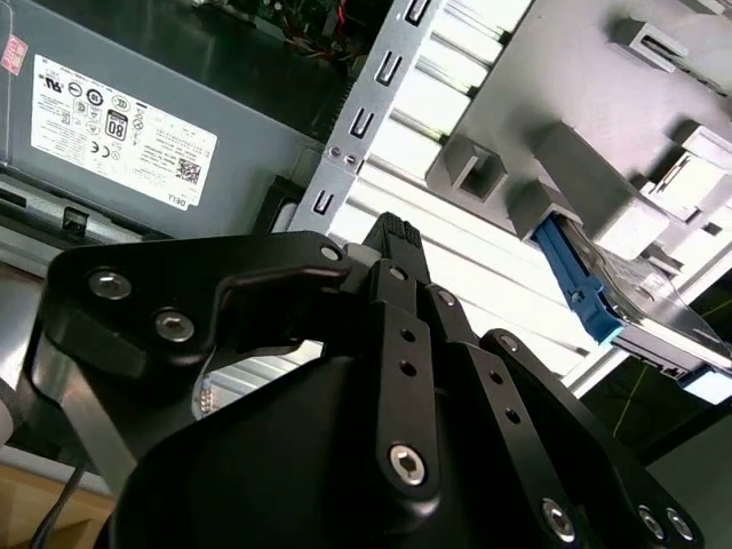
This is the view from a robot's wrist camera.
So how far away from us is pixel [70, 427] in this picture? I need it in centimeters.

7.8 centimeters

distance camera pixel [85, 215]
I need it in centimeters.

21.2 centimeters

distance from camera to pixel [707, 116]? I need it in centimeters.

31.7 centimeters

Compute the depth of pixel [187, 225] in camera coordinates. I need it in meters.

0.220 meters

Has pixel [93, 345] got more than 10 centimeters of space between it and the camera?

Nope

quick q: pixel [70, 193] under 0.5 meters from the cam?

Yep

